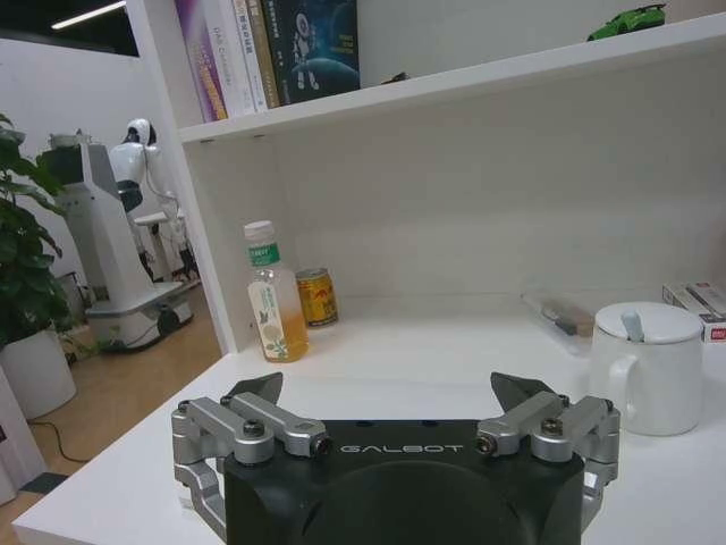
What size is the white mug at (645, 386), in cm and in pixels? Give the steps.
Actual size ≈ 12.1 cm
Endpoints: (643, 434), (650, 303)
Apparent size = sqrt((650 - 643)^2 + (434 - 303)^2) = 131 px
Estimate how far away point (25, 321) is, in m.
2.153
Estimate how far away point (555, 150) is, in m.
0.669
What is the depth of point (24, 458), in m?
1.683
